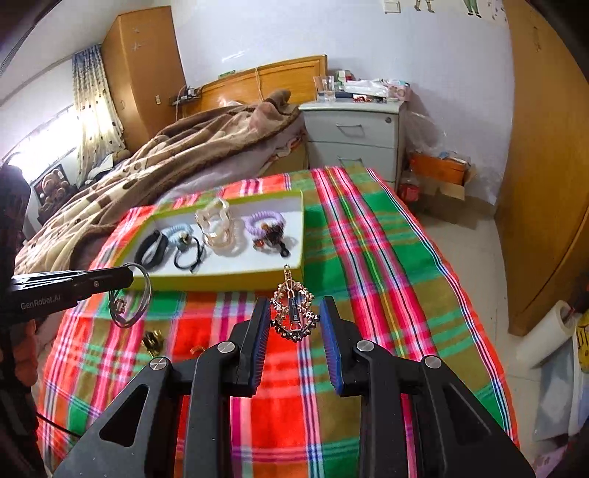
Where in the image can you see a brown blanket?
[177,154]

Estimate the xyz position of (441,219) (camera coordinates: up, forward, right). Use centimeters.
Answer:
(14.5, 99.7, 78.0)

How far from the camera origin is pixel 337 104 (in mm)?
736

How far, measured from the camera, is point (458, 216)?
996mm

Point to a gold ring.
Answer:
(197,349)

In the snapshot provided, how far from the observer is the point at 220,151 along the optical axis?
668mm

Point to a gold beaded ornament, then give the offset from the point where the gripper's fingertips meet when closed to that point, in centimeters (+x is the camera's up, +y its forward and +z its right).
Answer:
[293,313], offset (-0.1, -0.6, -0.1)

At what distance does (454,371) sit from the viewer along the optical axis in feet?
0.432

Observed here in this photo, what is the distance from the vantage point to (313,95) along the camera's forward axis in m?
1.060

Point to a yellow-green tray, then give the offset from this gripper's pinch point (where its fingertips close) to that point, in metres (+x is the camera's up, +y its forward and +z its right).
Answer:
(221, 281), offset (0.001, 0.096, -0.075)

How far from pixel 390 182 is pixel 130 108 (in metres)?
2.234

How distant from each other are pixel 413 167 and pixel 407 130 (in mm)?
179

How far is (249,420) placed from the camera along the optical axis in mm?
136

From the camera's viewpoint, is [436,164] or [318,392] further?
[436,164]

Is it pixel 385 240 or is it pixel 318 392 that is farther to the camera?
pixel 385 240

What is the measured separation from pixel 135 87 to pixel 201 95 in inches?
25.47

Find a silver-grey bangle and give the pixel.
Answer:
(134,294)

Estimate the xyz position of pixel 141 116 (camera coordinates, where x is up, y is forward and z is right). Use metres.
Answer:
(1.134, 1.400, -1.312)

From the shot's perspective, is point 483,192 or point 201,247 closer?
point 201,247

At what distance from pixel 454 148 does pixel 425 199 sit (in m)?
0.356

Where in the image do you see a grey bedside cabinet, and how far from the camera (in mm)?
(353, 136), 783 mm

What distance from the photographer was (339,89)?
0.855m

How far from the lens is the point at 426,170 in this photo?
888mm
